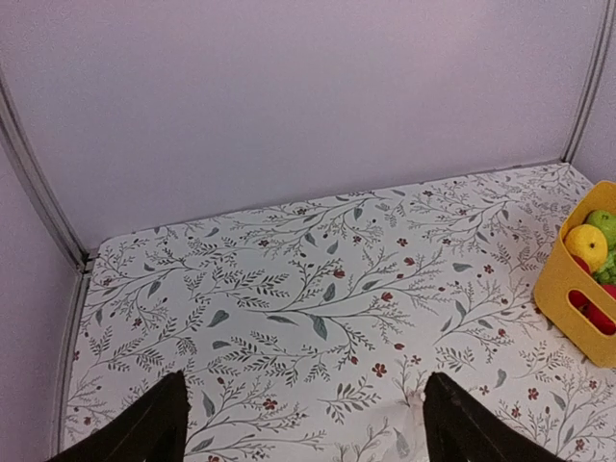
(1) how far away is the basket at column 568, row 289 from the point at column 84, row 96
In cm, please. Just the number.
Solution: 68.7
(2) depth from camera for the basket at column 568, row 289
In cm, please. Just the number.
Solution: 30.7
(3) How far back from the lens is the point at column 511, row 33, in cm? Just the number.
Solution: 45.1
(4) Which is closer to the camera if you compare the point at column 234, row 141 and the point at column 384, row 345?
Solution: point at column 384, row 345
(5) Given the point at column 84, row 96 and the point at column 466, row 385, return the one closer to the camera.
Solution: point at column 466, row 385
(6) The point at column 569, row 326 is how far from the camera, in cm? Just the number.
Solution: 32.1
